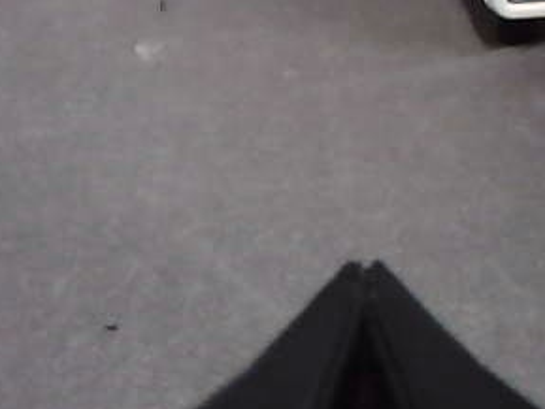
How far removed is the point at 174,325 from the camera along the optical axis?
288 mm

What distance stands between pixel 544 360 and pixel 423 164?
0.106 m

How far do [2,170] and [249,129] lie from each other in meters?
0.101

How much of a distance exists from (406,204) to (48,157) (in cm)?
15.2

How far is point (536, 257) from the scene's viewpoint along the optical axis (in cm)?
29.6

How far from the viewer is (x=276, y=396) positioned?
92mm

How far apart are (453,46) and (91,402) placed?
0.245m

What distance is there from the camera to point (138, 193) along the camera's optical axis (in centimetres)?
34.4

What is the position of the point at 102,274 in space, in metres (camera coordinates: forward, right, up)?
(0.310, -0.058, -0.024)

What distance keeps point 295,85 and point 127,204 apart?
104 mm

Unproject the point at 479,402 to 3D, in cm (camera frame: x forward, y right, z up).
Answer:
(8.8, 2.1, -2.0)

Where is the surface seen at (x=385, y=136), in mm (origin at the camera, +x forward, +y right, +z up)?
(360, 48, 29)

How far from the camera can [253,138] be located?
36.7cm

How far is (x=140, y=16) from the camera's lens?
1.527 feet

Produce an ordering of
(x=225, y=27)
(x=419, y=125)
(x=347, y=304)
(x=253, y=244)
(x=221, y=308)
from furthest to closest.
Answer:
1. (x=225, y=27)
2. (x=419, y=125)
3. (x=253, y=244)
4. (x=221, y=308)
5. (x=347, y=304)

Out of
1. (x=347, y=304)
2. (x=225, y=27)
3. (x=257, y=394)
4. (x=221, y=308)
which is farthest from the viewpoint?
(x=225, y=27)

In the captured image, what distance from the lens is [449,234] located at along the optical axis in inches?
12.17

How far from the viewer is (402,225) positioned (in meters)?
0.316

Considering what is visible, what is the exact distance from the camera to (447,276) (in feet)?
0.961

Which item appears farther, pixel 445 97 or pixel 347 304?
pixel 445 97

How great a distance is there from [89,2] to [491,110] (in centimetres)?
24.0

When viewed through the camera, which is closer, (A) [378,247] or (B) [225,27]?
(A) [378,247]

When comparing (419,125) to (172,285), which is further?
(419,125)
